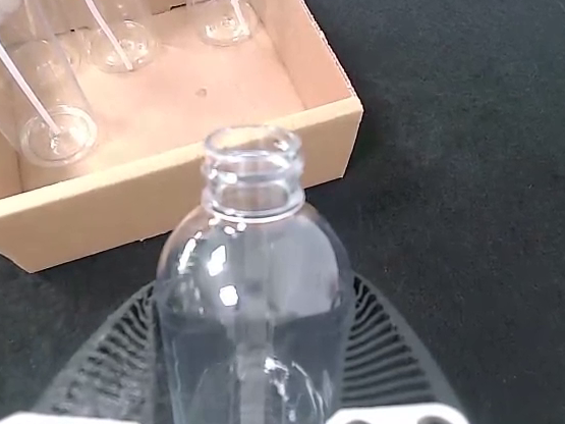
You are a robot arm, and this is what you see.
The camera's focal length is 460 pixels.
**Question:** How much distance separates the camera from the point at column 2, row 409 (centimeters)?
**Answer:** Roughly 17.4 centimeters from the viewpoint.

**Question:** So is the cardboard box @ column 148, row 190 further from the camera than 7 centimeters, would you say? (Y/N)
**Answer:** Y

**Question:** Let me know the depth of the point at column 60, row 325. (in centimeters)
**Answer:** 18.8 centimeters or so.

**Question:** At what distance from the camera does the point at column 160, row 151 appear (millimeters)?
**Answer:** I'd estimate 224 millimeters.

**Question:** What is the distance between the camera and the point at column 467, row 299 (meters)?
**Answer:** 0.199 meters or so.

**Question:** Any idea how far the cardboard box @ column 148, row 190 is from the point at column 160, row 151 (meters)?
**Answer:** About 0.050 meters.

